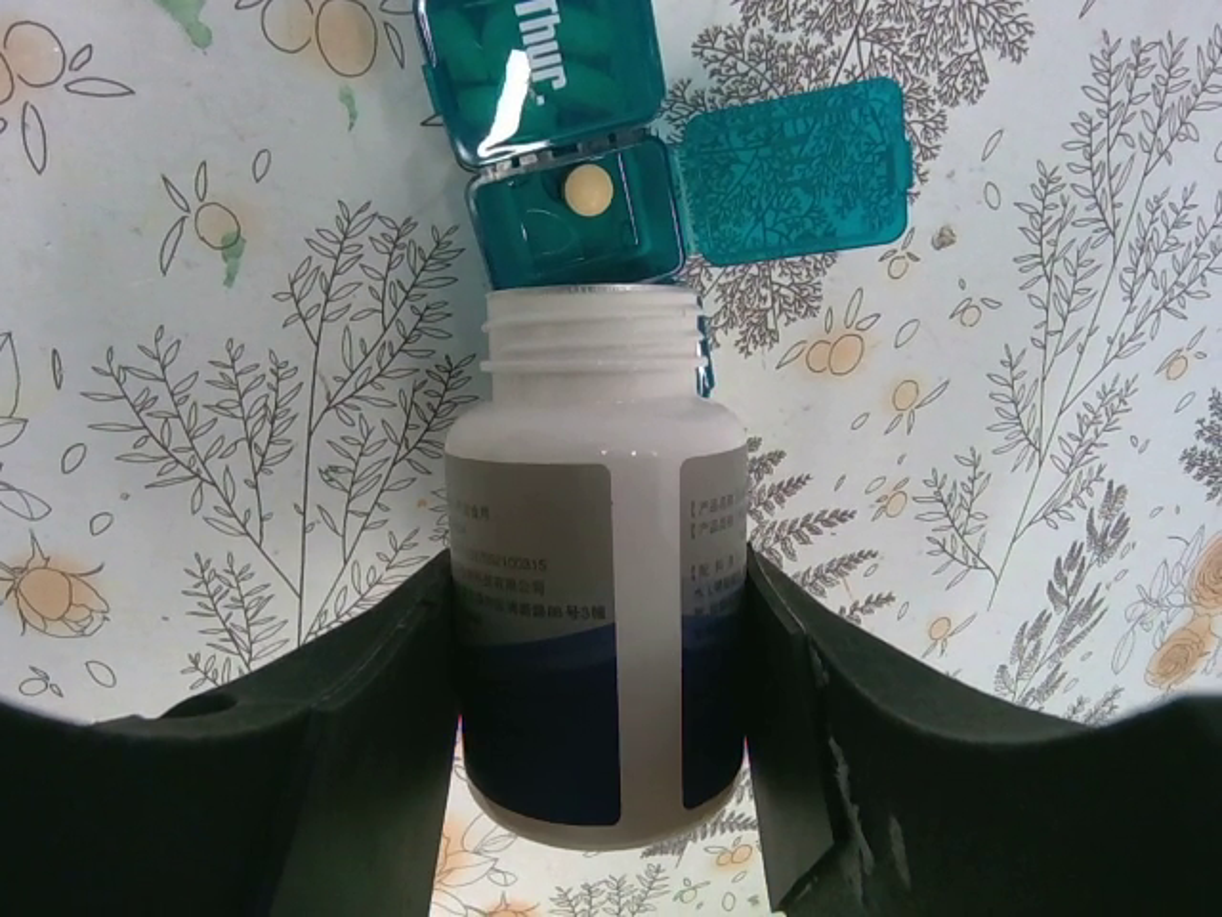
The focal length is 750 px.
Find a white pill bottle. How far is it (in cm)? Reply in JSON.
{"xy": [596, 482], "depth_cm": 10.3}
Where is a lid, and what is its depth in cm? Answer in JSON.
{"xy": [524, 75], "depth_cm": 12.7}
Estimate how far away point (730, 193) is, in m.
0.139
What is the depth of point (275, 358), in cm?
15.6
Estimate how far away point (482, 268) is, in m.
0.159
